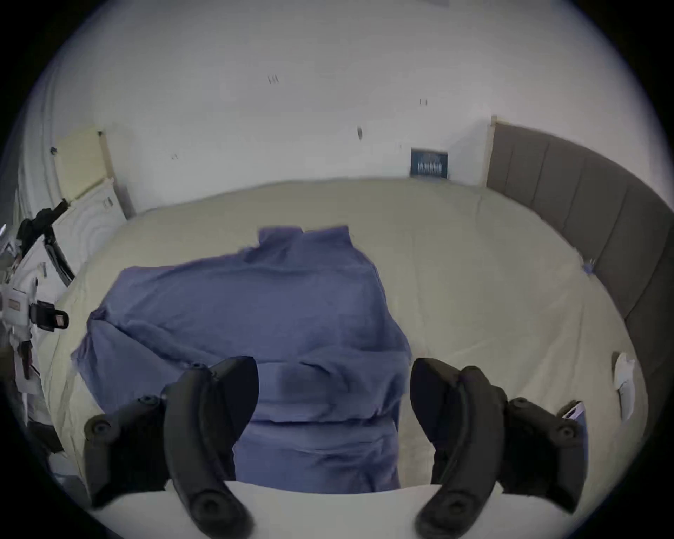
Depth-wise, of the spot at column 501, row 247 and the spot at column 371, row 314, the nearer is the spot at column 371, row 314.
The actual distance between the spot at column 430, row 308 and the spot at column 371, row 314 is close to 3 in.
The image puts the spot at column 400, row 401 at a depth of 6 in.
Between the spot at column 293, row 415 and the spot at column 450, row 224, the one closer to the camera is the spot at column 293, row 415.
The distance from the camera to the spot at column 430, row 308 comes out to 9 in.
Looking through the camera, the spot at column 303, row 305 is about 10 in away.
